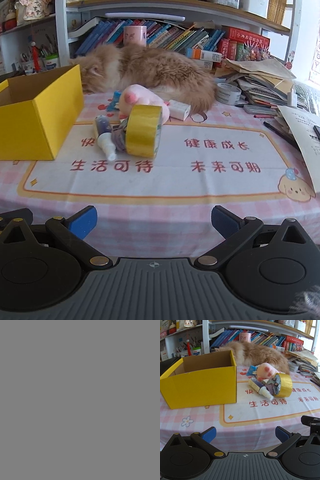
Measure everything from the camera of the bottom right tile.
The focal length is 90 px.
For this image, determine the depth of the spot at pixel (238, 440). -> 23.8 cm
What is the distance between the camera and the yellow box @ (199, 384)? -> 21.6 cm
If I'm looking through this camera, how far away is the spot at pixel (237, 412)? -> 25.7 cm
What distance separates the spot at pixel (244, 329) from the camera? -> 57.6 cm
